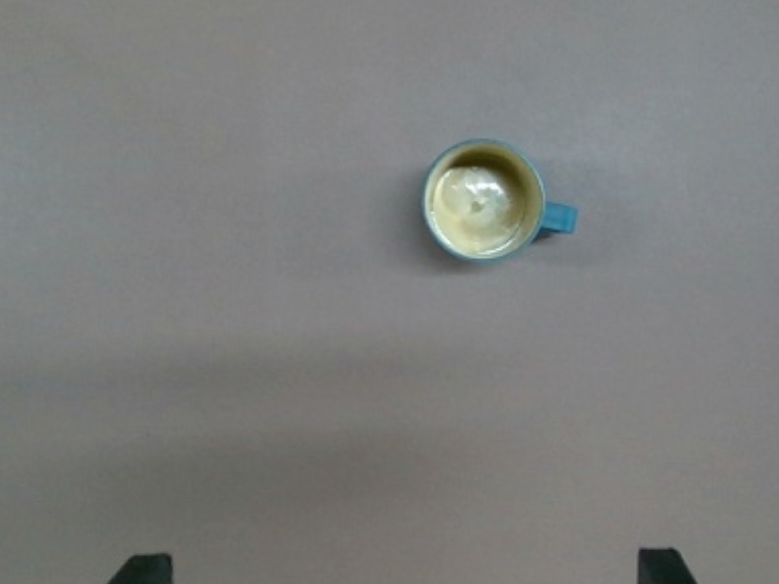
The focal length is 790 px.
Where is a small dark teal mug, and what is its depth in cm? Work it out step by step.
Pixel: (485, 204)
Endpoints: (424, 223), (540, 178)
Size in the image = √((540 − 424)² + (223 − 178)²) = 124 px
Actual size ≈ 8.9 cm
Distance = focal length × actual size ÷ size in the image = 790 × 8.9 ÷ 124 = 56.7 cm
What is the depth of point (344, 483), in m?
0.631
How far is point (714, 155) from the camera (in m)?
0.618
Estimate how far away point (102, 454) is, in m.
0.628
